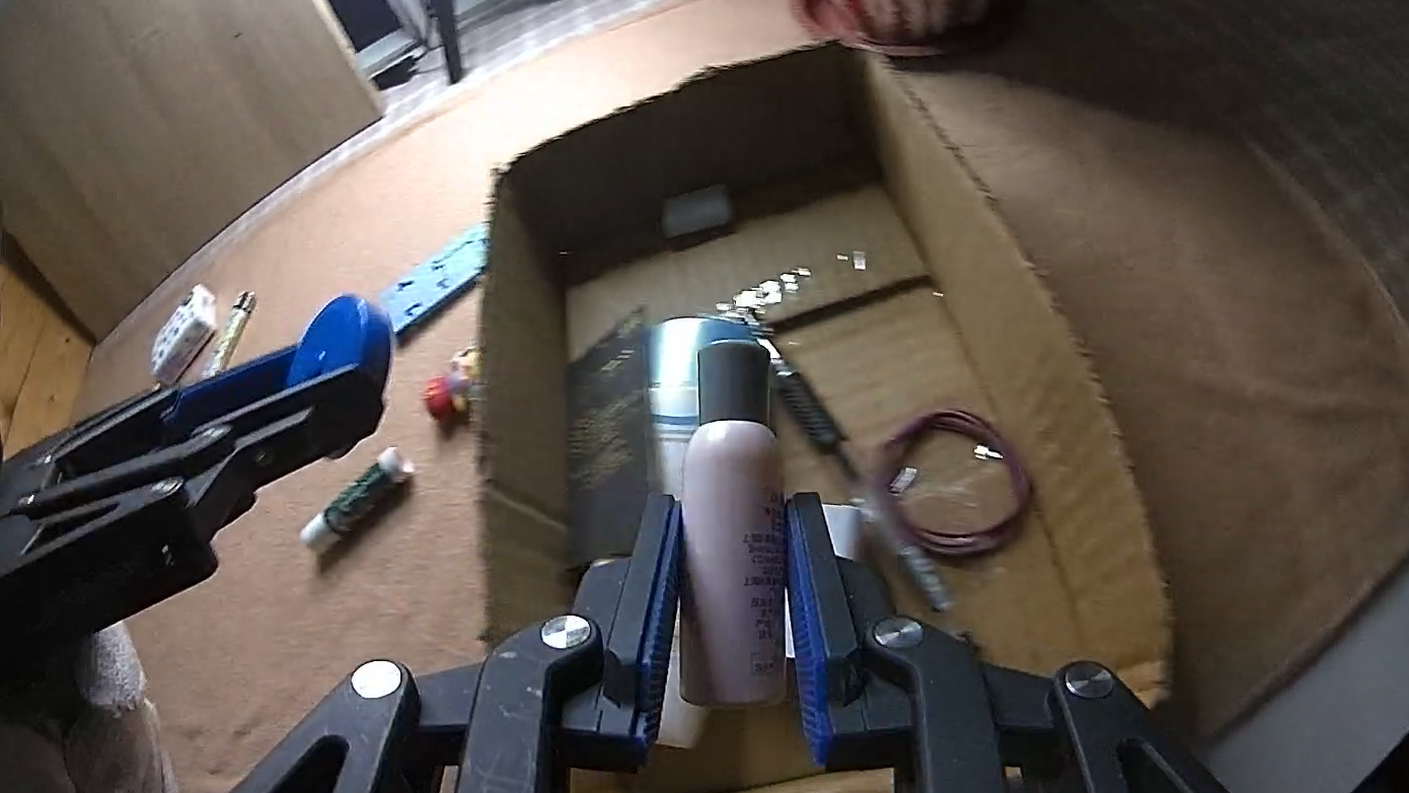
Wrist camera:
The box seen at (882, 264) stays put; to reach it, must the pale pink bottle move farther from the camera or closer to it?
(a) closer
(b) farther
b
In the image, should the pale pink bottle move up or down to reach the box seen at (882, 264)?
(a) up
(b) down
a
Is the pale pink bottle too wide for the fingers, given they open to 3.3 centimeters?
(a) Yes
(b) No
b
